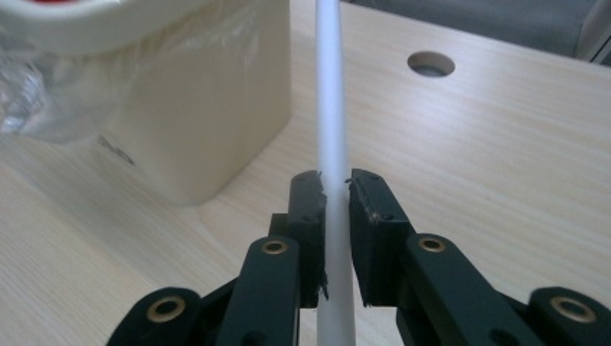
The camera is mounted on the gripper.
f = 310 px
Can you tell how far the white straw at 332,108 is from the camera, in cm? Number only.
11

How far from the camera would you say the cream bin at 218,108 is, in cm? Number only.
19

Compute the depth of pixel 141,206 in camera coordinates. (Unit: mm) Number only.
237

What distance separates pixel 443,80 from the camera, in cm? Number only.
32

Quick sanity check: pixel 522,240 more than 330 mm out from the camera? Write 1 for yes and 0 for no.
0

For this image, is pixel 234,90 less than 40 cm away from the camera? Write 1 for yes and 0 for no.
1

